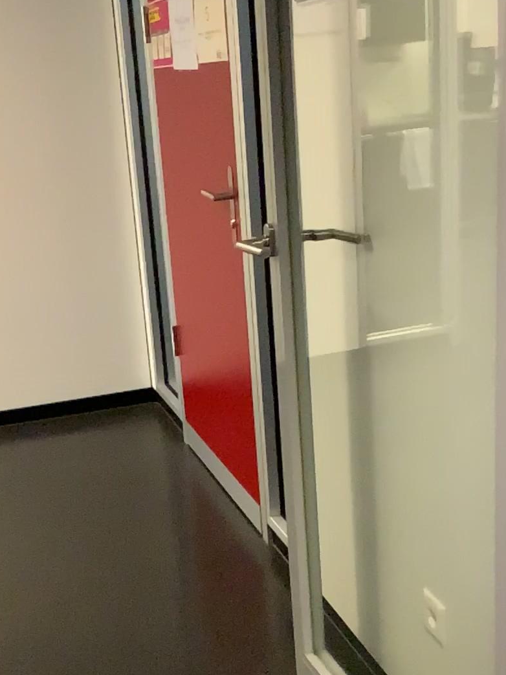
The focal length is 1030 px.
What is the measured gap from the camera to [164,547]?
3139 millimetres

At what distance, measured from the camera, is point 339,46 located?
209cm

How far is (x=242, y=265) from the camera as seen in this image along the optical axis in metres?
2.88

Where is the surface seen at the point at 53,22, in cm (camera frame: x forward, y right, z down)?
(412, -79, -125)

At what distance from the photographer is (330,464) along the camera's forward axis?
2484 mm

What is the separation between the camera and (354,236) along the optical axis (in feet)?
7.19

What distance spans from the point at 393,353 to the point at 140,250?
2.45 m

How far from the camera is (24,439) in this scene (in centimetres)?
419

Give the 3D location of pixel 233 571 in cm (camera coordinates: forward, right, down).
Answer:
(296, -6, 67)

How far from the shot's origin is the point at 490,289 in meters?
1.64

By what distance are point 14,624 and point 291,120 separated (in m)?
1.54

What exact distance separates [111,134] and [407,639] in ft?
9.11

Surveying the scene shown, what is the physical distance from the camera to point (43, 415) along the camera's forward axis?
442 cm

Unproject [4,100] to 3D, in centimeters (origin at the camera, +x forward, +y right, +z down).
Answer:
(412, -99, -95)

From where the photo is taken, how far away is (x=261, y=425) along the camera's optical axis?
2.98 meters
